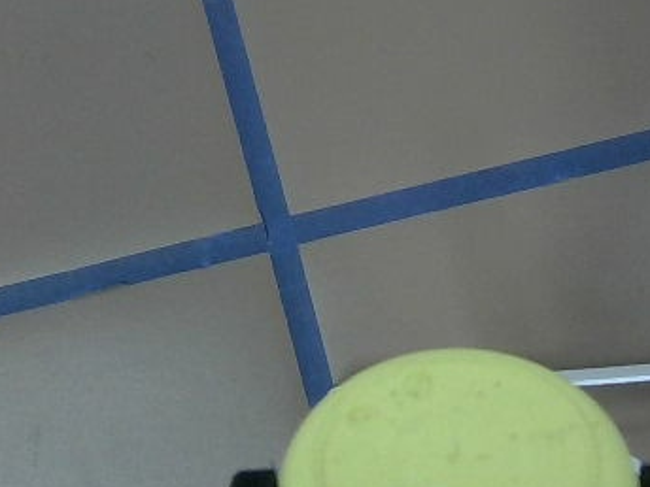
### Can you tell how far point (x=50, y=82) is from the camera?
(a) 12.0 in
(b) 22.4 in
a

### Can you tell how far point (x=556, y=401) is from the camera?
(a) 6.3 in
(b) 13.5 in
a

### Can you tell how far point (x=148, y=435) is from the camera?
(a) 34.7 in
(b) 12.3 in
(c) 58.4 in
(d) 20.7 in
b

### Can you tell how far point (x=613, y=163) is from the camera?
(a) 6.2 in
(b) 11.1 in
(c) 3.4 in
b

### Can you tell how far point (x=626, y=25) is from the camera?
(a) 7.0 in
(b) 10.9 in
b

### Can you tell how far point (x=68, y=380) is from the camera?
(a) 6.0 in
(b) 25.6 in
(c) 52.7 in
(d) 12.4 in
d

